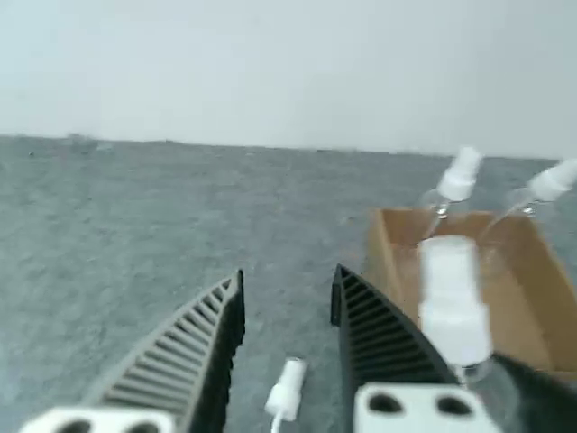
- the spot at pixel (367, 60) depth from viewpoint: 45 centimetres
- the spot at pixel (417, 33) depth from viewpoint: 43 centimetres
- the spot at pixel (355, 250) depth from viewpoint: 38 centimetres
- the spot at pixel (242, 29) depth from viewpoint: 42 centimetres
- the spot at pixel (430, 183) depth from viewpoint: 46 centimetres
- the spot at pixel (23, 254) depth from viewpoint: 35 centimetres
